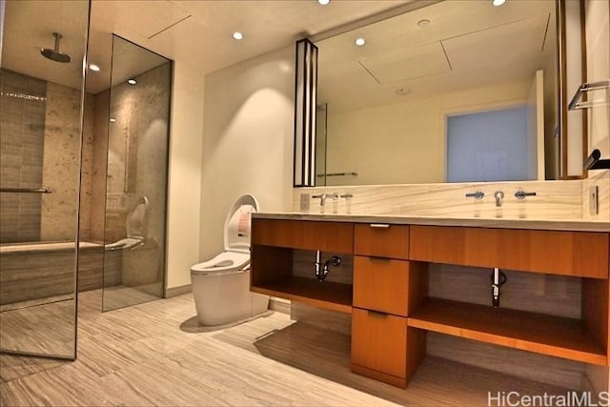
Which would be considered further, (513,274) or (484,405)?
(513,274)

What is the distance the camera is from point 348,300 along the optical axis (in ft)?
5.37

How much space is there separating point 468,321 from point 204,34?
2697 mm

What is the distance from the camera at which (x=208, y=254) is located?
3.02 m

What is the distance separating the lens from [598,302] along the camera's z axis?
3.76 ft

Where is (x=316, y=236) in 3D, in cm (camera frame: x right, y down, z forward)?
(7, 18, 165)

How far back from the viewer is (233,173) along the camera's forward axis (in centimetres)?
284

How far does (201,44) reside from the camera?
258 cm

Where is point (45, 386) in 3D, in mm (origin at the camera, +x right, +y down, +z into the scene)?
(-1200, 845, 1380)

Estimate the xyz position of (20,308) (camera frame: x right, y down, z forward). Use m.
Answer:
(-2.22, 0.82, 2.33)

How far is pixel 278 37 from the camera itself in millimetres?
2428

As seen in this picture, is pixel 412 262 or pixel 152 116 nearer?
pixel 412 262

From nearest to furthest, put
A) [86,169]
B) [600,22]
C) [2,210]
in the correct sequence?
[600,22]
[2,210]
[86,169]

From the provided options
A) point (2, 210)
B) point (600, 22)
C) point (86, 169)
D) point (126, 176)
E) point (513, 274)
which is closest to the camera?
point (600, 22)

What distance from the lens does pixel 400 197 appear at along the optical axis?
1931 millimetres

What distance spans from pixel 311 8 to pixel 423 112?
1.06 meters

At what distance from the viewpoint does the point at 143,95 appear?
279 centimetres

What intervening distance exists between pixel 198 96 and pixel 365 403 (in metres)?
3.01

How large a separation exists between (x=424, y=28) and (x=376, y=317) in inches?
73.0

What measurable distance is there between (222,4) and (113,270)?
2.38 meters

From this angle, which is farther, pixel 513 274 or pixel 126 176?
pixel 126 176

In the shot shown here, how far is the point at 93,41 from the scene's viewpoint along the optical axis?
8.45 ft

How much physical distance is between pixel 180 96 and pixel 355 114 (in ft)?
5.94
